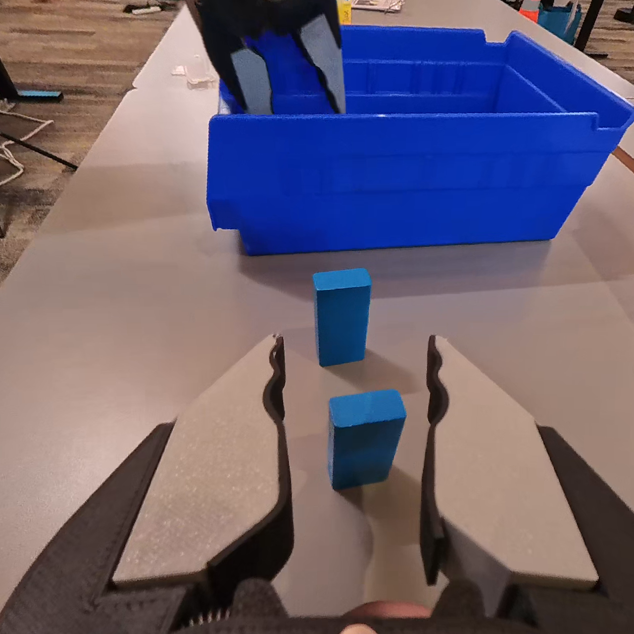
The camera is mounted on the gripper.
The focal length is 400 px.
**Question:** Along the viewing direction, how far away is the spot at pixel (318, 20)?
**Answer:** The camera is 13.7 inches from the spot at pixel (318, 20).

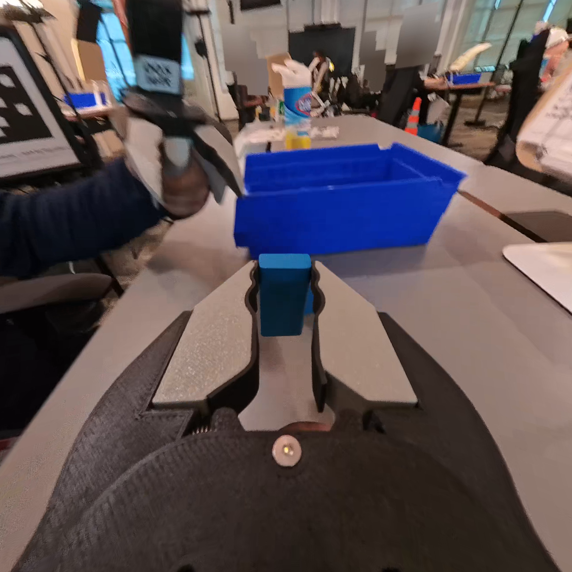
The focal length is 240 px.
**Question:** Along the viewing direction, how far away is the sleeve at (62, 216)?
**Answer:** The camera is 13.4 inches from the sleeve at (62, 216).

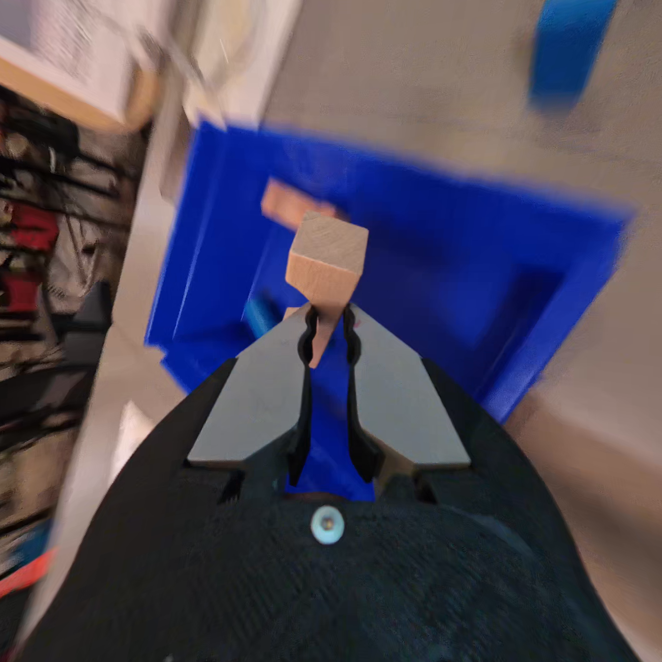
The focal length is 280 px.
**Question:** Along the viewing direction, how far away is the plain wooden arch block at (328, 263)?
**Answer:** The camera is 4.2 inches from the plain wooden arch block at (328, 263).

